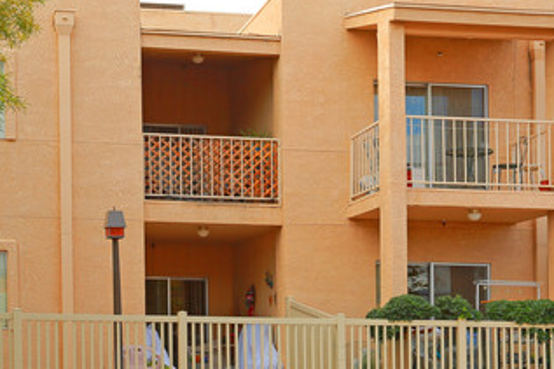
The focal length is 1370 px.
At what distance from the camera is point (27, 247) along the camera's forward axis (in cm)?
2206

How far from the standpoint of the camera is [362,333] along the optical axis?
19.4 meters

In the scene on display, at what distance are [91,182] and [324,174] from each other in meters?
4.13

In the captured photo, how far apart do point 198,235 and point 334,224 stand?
2.66 meters

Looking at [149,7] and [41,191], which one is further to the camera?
[149,7]

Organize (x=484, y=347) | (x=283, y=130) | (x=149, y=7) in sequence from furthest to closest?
(x=149, y=7), (x=283, y=130), (x=484, y=347)

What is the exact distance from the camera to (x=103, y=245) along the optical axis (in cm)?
2246

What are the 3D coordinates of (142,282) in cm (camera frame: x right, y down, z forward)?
(-223, 162, 2261)

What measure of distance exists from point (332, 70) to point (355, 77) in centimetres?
44

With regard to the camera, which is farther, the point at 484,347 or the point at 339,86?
the point at 339,86

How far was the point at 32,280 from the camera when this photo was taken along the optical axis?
22090mm

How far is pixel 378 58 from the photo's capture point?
2331 centimetres

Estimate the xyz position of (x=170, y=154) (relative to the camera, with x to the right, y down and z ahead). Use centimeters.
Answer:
(-183, -51, 2341)

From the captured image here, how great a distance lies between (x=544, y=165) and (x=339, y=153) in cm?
345

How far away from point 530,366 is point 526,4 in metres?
7.72

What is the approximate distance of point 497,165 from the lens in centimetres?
2369

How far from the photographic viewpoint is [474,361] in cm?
1981

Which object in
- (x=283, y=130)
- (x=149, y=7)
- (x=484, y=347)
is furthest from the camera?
(x=149, y=7)

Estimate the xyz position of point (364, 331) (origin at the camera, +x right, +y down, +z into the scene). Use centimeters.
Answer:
(121, 205, 1935)

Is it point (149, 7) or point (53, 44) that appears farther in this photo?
point (149, 7)

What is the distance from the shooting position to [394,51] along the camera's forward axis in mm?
22495

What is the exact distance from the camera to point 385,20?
2262 cm

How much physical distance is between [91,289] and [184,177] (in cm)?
270
